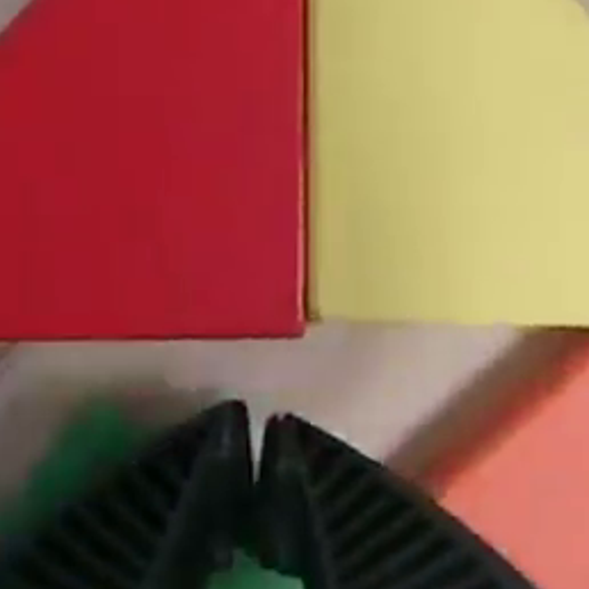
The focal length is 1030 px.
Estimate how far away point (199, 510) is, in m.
0.108
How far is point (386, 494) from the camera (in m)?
0.108
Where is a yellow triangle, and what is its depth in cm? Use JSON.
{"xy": [505, 174], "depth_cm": 12.2}
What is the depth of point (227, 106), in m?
0.120
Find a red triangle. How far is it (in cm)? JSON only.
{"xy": [103, 176], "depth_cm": 12.0}
